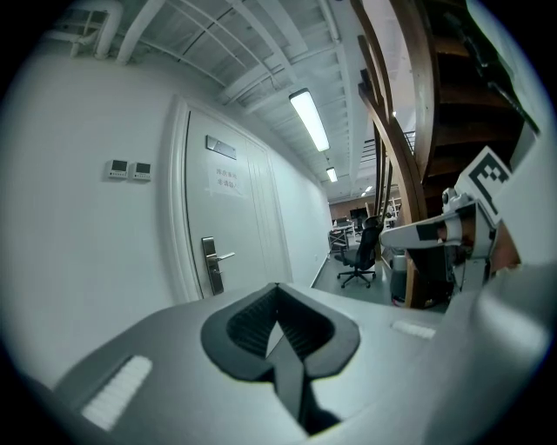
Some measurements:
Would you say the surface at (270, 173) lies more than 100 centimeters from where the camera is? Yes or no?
yes

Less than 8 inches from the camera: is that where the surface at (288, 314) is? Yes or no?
yes

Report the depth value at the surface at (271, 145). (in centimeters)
The range from the camera to the surface at (271, 145) is 153 centimeters.

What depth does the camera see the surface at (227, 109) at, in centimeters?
The camera sees the surface at (227, 109) at a depth of 91 centimeters.

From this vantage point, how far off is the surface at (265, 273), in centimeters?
The distance between the lens and the surface at (265, 273) is 102 centimeters.

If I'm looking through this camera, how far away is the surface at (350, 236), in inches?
The z-distance from the camera to the surface at (350, 236) is 150 inches.

